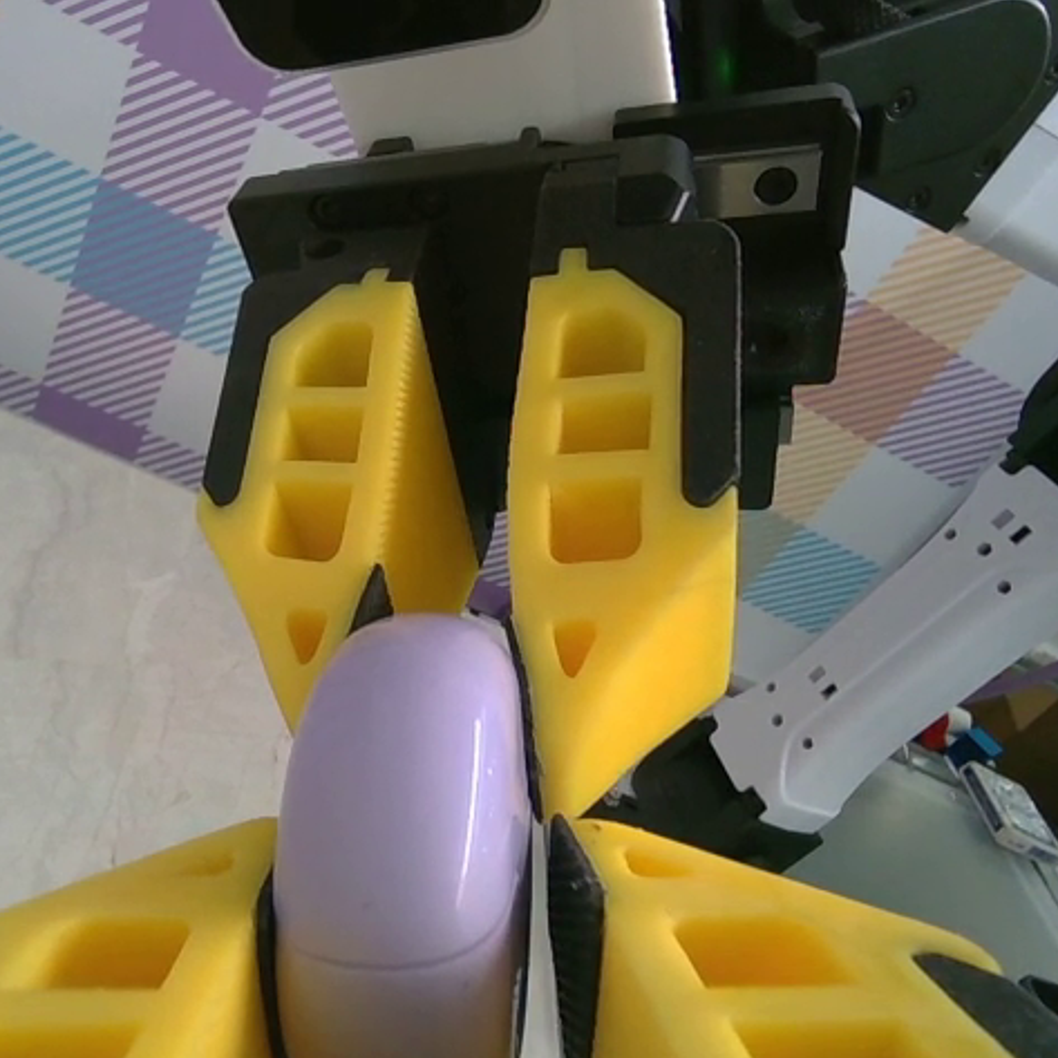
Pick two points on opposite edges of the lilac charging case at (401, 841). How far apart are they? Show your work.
Actual span ≈ 2.1 cm
Opposite edges: (278, 841), (531, 841)
Span in pixels = 531 - 278 = 253 px
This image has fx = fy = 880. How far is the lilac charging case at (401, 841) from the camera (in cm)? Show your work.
Distance = focal length · actual span / span in pixels = 880 · 2.1 / 253 = 7.3 cm
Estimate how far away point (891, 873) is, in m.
0.705
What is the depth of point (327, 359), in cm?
12.0
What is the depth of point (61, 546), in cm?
55.5
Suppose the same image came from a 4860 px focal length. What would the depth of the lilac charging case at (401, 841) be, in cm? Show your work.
Distance = focal length · actual span / span in pixels = 4860 · 2.1 / 253 = 40.3 cm
